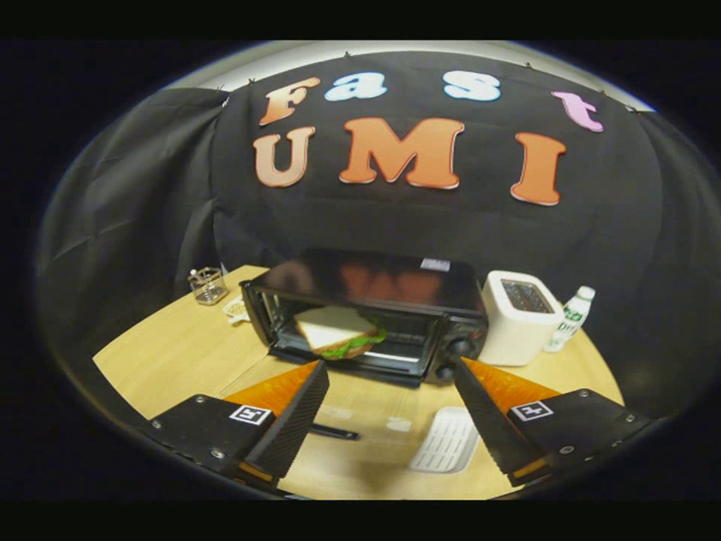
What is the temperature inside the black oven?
I can't tell the oven's temperature from this photo.
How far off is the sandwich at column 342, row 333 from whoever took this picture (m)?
roughly 0.381 m
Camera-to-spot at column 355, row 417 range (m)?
roughly 0.318 m
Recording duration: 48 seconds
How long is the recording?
48 seconds
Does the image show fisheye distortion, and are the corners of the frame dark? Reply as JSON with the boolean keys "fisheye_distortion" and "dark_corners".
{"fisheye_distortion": true, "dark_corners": true}
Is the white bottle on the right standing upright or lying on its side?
The white bottle is standing upright.
